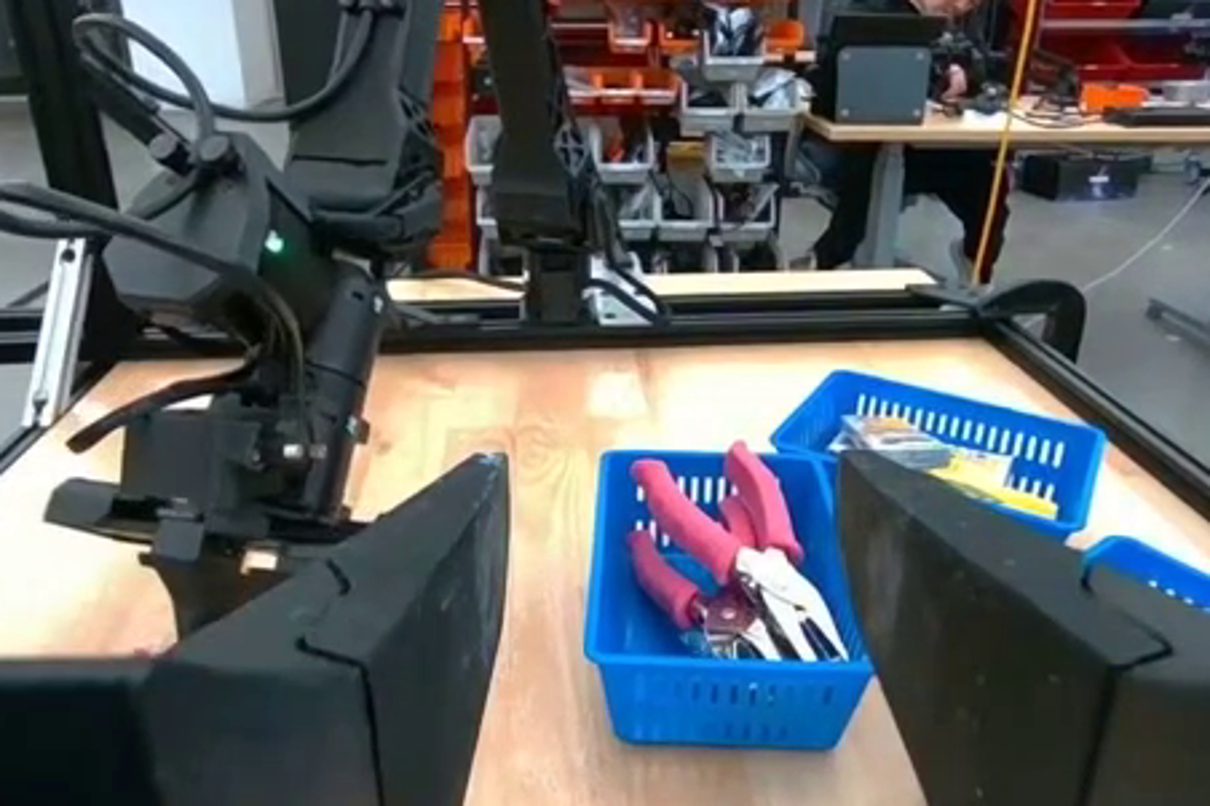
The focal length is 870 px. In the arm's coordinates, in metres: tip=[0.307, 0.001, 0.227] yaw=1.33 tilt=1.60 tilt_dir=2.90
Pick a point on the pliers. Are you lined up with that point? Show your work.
Pliers: at (748, 550)
Where the gripper would land if lowered vertically: below the picture
Gap right in the picture ≈ 0.052 m
Gap up in the picture ≈ 0.225 m
Picture right, in the arm's axes = (cos(yaw), sin(yaw)) = (cos(1.33), sin(1.33)) = (0.238, 0.971)
Picture up, in the arm's axes = (-sin(yaw), cos(yaw)) = (-0.971, 0.238)
Move = gap right × picture right + gap up × picture up = 0.052 × (0.238, 0.971) + 0.225 × (-0.971, 0.238) = (-0.206, 0.104) m
Goal = tip + move = (0.307, 0.001) + (-0.206, 0.104) = (0.101, 0.105) m
Distance to move = √((-0.206)² + 0.104²) = 0.231 m
Lined up (within 0.02 m)? 0.231 ≥ 0.02, so no
